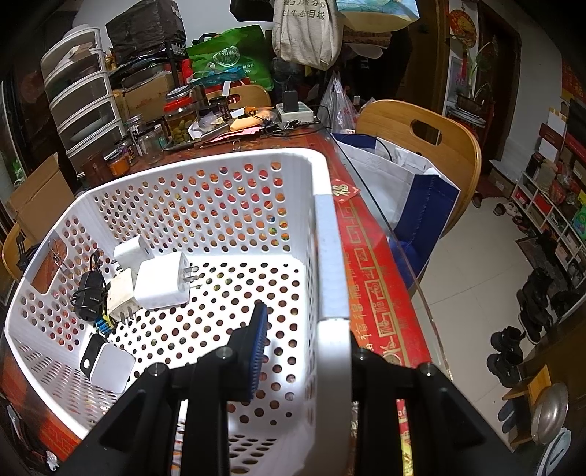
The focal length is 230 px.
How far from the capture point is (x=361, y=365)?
0.244 feet

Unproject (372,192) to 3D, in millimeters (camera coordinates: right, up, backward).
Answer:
(179, 130, -453)

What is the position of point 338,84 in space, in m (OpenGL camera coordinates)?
(0.176, 0.600, -0.625)

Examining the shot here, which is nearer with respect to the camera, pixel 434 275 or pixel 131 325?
pixel 131 325

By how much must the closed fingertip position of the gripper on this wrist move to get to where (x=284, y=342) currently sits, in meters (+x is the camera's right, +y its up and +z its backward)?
(-0.006, -0.041, -0.051)

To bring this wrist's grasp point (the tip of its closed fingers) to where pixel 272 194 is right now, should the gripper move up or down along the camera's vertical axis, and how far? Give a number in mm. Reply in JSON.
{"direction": "up", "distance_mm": 87}

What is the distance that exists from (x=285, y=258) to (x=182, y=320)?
12.7 centimetres

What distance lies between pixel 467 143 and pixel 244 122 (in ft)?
1.766

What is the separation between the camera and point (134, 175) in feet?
0.606

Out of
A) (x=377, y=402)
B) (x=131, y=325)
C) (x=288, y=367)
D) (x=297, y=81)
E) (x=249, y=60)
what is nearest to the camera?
(x=377, y=402)

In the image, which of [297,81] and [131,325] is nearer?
[131,325]

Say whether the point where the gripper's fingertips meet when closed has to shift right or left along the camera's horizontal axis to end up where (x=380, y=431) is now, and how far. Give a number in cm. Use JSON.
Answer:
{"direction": "right", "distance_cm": 2.4}

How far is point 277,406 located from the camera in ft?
0.480

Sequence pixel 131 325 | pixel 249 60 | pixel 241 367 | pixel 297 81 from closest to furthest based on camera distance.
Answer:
pixel 241 367, pixel 131 325, pixel 249 60, pixel 297 81

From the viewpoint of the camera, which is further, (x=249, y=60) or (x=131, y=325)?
(x=249, y=60)

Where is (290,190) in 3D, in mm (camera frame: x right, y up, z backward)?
(1, 52, -185)

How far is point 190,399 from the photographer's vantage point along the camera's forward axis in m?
0.056

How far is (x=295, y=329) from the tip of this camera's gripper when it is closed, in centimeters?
6.9

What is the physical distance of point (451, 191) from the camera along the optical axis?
348 millimetres

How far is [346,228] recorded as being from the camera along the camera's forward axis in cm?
28.6

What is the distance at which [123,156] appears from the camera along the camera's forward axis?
1.624 ft

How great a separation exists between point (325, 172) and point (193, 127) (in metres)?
0.577

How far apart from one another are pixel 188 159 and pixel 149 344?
0.470 m

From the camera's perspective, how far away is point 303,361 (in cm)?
16.7

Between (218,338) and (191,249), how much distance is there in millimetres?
112

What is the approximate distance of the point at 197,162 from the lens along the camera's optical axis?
17.3 centimetres

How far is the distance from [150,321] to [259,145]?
44.9 cm
